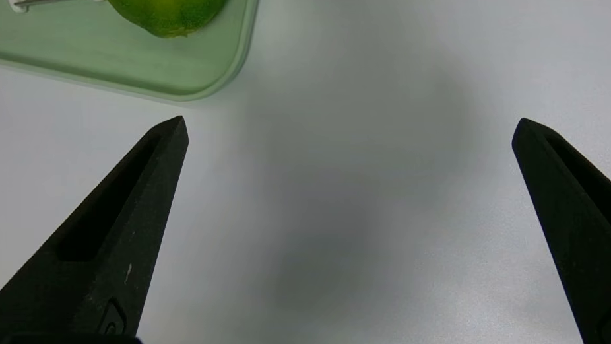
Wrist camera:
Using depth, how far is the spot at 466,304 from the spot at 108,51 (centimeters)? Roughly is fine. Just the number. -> 24
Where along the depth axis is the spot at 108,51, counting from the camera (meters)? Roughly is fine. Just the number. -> 0.25
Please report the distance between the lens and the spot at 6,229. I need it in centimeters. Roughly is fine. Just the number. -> 27
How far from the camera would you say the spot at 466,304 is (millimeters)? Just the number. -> 205
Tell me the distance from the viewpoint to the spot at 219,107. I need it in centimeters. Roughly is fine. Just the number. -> 23
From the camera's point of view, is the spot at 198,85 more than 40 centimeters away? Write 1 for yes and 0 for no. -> 0
